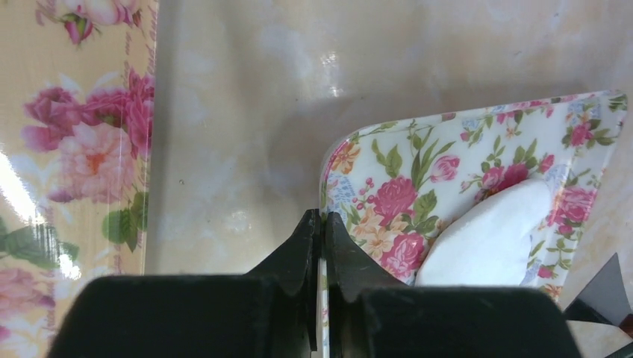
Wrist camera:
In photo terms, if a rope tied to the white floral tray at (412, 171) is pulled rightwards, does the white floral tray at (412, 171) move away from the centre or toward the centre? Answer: Away from the centre
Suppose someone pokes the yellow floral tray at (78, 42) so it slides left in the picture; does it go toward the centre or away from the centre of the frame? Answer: Away from the centre
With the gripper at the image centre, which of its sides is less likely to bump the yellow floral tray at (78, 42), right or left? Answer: Right
